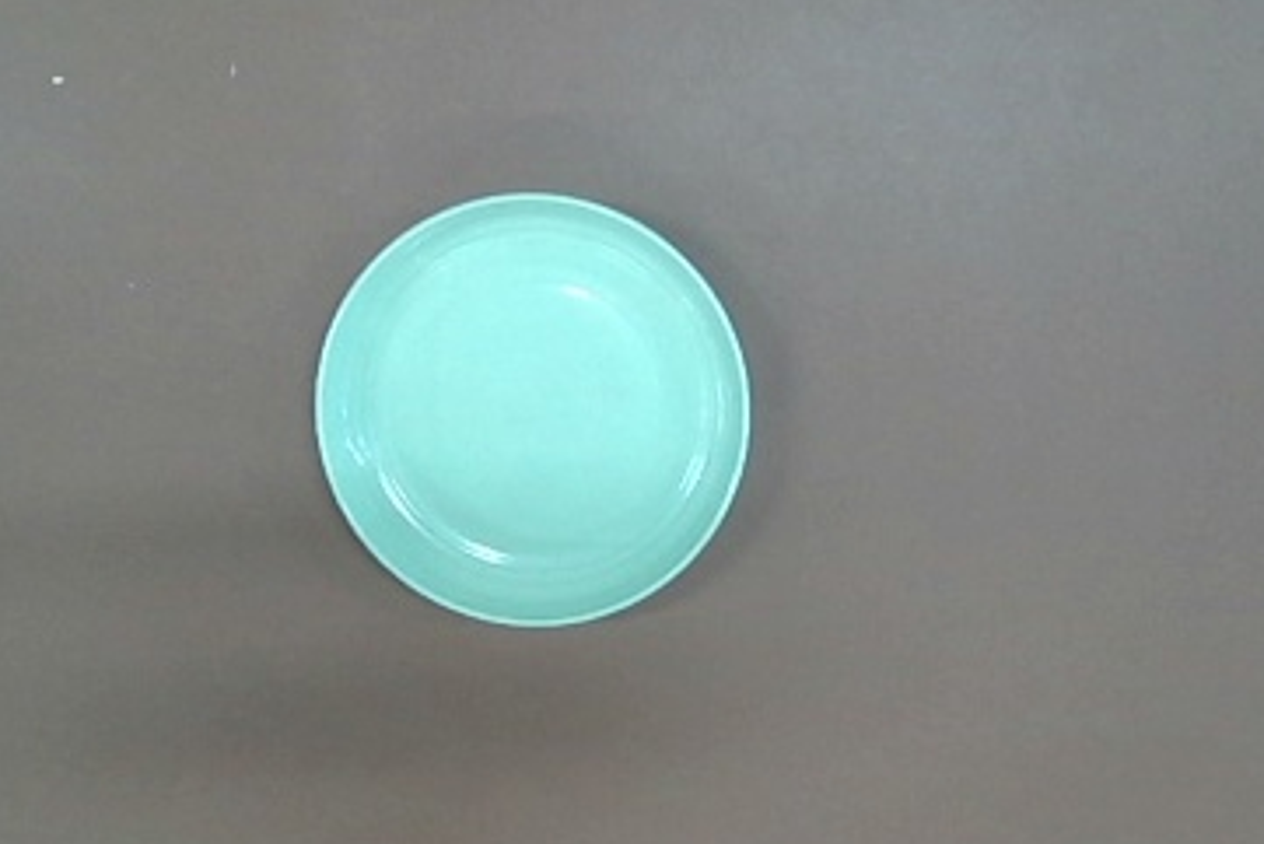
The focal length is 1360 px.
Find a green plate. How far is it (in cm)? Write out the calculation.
Pixel: (530, 376)
Endpoints: (379, 257), (684, 561)
Size in pixels = sqrt((684 - 379)^2 + (561 - 257)^2) = 431 px
True size ≈ 19.6 cm
Depth = focal length * true size / size in pixels = 1360 * 19.6 / 431 = 61.8 cm
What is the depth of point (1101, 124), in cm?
61.4
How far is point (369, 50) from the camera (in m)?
0.614
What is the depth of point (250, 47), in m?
0.614
